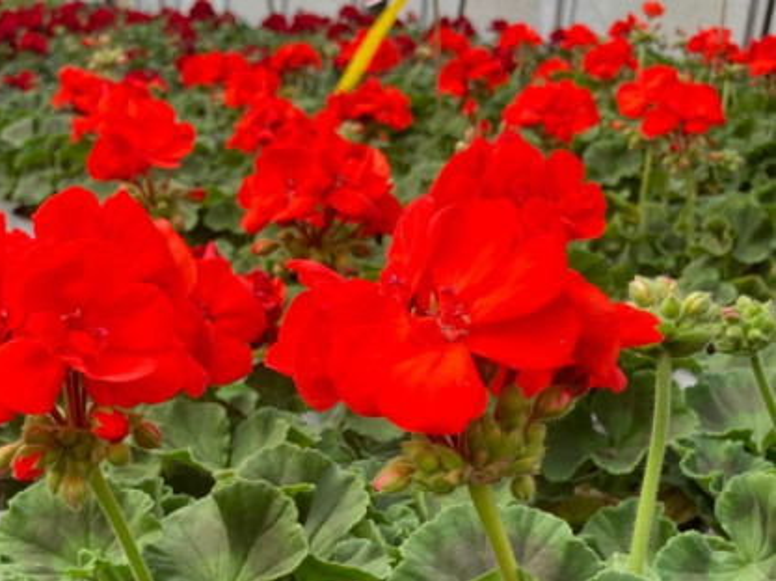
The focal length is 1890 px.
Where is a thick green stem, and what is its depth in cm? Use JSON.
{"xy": [646, 511], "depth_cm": 57.4}
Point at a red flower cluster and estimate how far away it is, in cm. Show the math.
Location: (456, 311)
Endpoints: (267, 360), (650, 315)
Size in pixels = sqrt((650 - 267)**2 + (360 - 315)**2) = 386 px
True size ~ 9.3 cm
Distance from the camera = focal length * true size / size in pixels = 1890 * 9.3 / 386 = 45.5 cm
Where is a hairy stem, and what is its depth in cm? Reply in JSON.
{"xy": [510, 578], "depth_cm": 50.1}
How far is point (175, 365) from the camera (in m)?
0.508
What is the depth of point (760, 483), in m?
0.649
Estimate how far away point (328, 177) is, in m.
0.787
